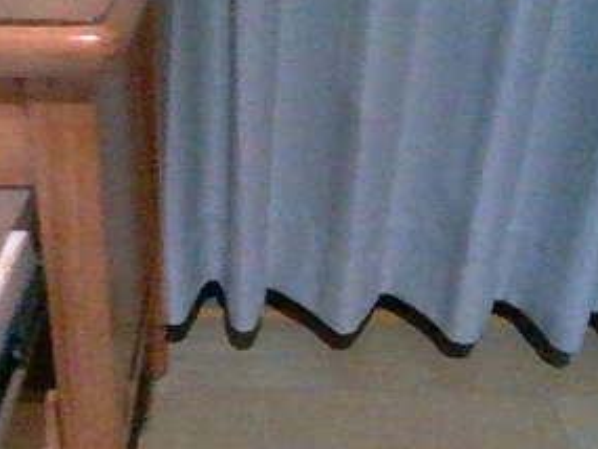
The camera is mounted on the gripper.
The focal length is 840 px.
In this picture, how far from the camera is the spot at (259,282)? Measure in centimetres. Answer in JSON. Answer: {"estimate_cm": 103.4}
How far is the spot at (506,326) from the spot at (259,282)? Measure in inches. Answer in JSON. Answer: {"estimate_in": 14.1}
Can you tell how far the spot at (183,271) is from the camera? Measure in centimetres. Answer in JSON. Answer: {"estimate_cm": 103.8}
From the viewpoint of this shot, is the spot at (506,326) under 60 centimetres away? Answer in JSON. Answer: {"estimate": false}
